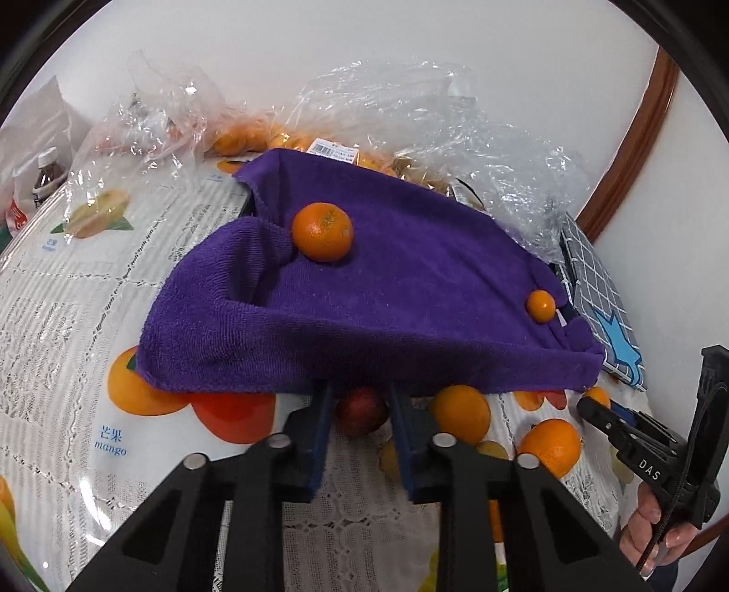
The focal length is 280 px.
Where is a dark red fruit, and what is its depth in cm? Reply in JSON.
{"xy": [360, 410], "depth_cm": 11.5}
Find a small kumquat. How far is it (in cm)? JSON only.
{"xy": [541, 305], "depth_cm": 23.6}
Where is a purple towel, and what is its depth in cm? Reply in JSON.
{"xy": [387, 283], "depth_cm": 19.8}
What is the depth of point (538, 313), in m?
0.238
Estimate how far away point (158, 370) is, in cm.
9.8
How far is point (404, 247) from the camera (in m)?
0.241
